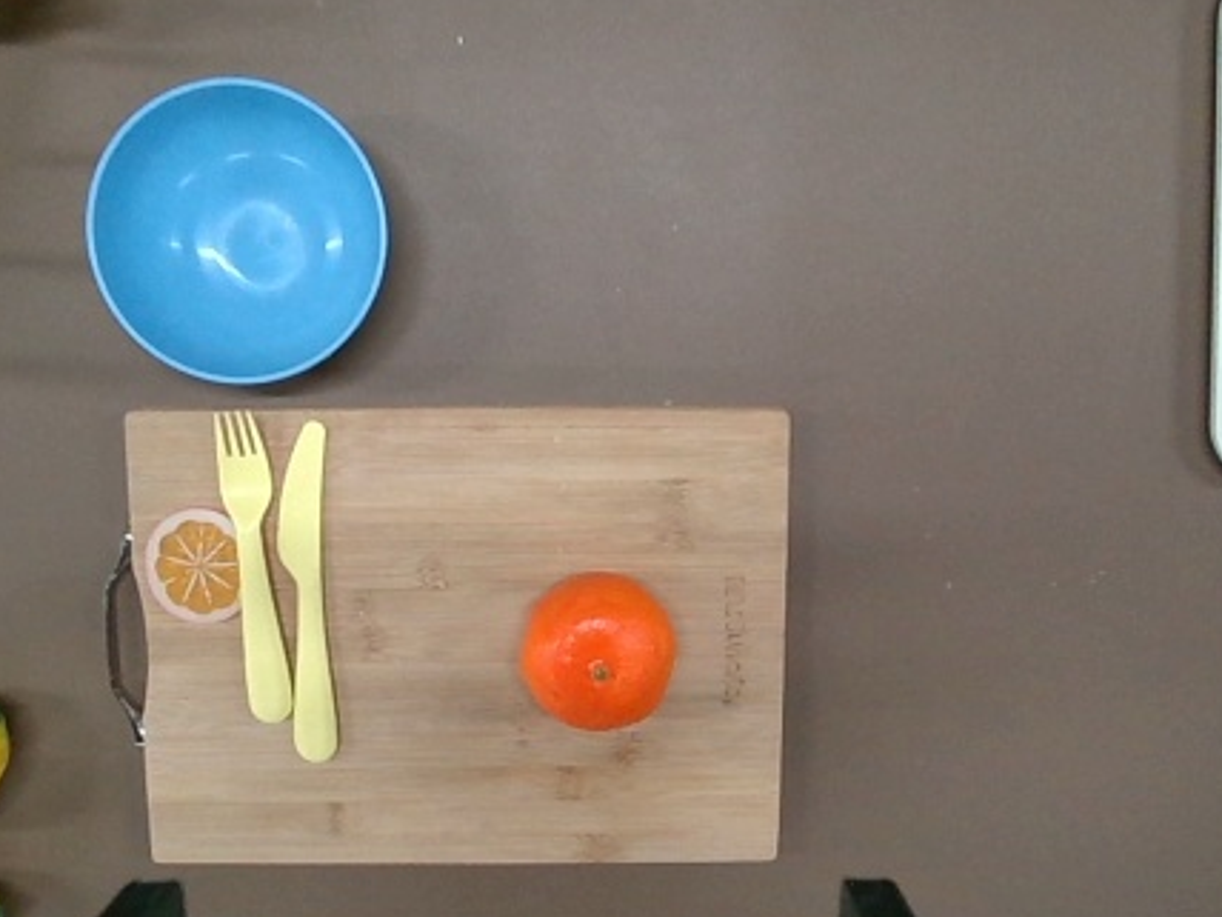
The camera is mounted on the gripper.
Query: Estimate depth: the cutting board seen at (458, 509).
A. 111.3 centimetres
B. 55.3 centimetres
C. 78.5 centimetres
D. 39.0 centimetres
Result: B. 55.3 centimetres
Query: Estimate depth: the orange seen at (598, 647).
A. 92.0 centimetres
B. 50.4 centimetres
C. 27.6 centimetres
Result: B. 50.4 centimetres
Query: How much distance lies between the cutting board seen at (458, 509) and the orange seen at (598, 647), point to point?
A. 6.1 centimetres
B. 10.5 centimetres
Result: B. 10.5 centimetres
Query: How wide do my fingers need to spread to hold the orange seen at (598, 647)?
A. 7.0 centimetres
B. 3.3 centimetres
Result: A. 7.0 centimetres
